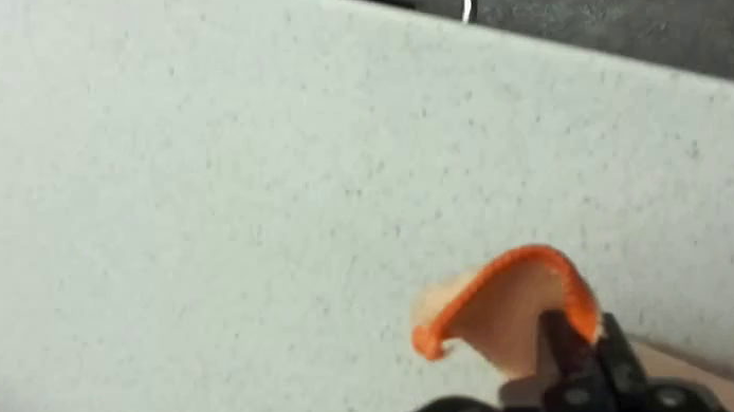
- 3D distance between the spot at <317, 63> and the spot at <222, 36>: 5.0 cm
- the spot at <10, 89> depth from viewpoint: 41.9 cm
- Euclidean the spot at <10, 89>–the spot at <444, 61>: 24.9 cm
